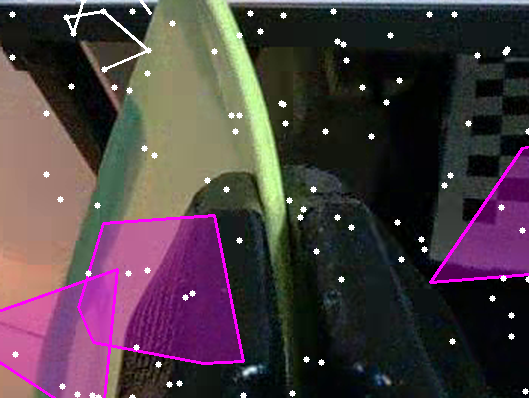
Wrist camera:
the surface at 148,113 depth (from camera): 0.19 m
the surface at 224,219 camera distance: 0.07 m
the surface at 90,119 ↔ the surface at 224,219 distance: 0.30 m
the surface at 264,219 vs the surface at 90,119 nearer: The surface at 264,219
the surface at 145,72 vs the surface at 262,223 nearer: The surface at 262,223
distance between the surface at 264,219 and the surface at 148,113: 0.13 m
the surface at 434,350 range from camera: 0.06 m
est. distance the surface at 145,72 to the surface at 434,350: 0.15 m
